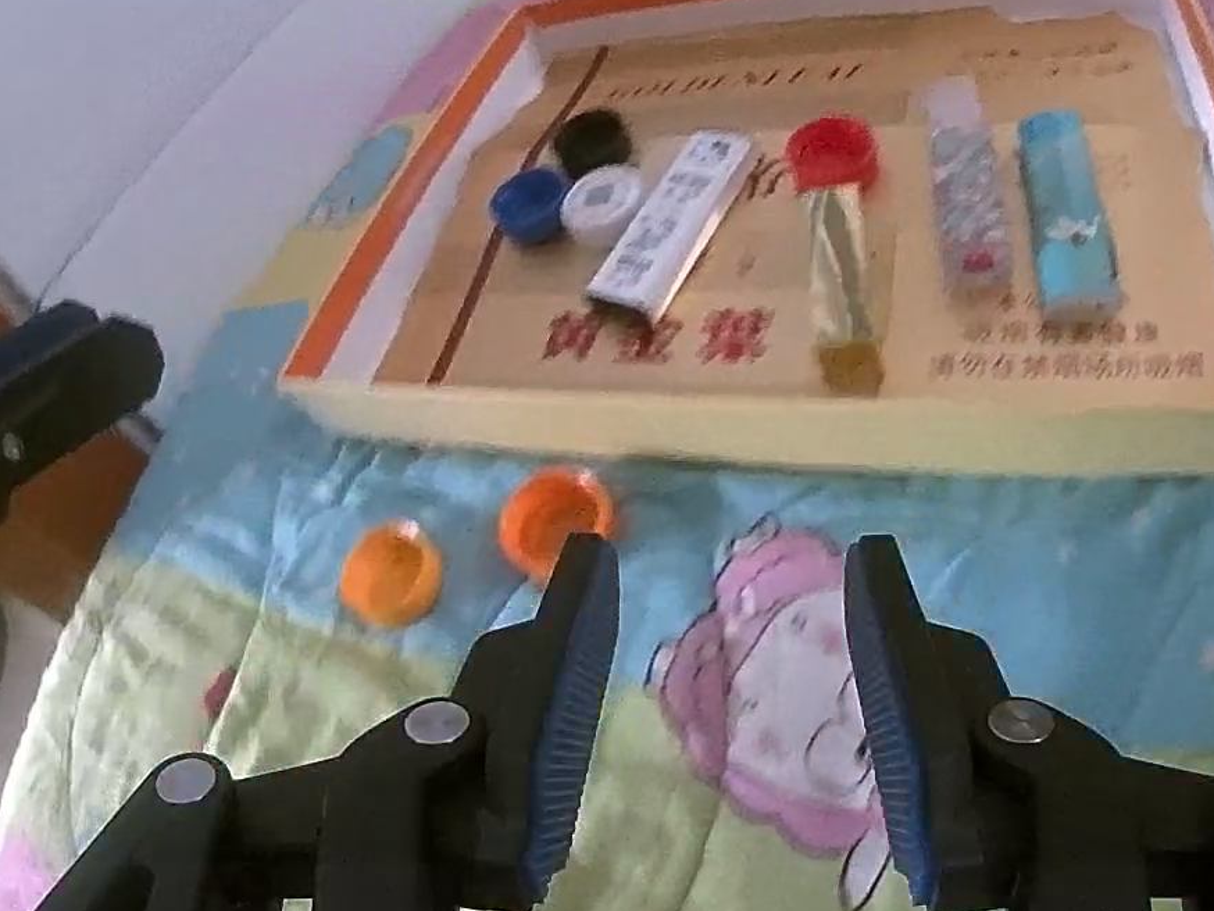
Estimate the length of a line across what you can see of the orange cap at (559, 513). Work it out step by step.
Actual size ≈ 3.3 cm
Endpoints: (504, 552), (601, 484)
Size in pixels = √((601 − 504)² + (552 − 484)²) = 118 px
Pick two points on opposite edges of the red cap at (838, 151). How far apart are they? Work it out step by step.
Actual size ≈ 3.0 cm
Endpoints: (786, 155), (876, 149)
Size in pixels = √((876 − 786)² + (155 − 149)²) = 90 px
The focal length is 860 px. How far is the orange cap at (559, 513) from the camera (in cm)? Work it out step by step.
Depth = focal length × actual size ÷ size in pixels = 860 × 3.3 ÷ 118 = 24.1 cm
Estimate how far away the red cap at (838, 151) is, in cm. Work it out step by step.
Depth = focal length × actual size ÷ size in pixels = 860 × 3.0 ÷ 90 = 28.7 cm
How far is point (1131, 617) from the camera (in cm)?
17.6
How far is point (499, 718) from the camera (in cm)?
8.0
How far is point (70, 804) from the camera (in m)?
0.197
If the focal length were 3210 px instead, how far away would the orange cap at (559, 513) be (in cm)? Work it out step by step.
Depth = focal length × actual size ÷ size in pixels = 3210 × 3.3 ÷ 118 = 89.8 cm
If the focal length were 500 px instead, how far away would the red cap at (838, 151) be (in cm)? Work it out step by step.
Depth = focal length × actual size ÷ size in pixels = 500 × 3.0 ÷ 90 = 16.7 cm
